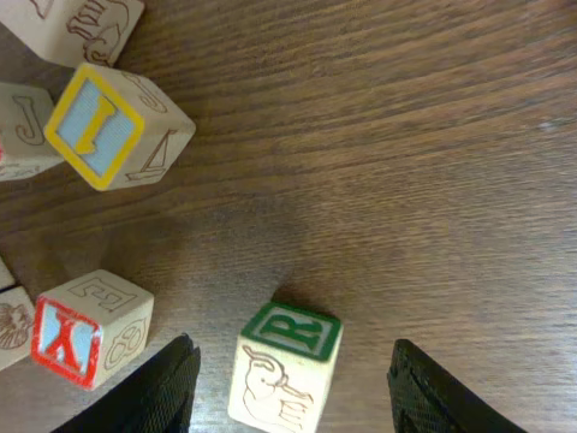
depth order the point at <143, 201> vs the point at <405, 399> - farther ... the point at <143, 201>
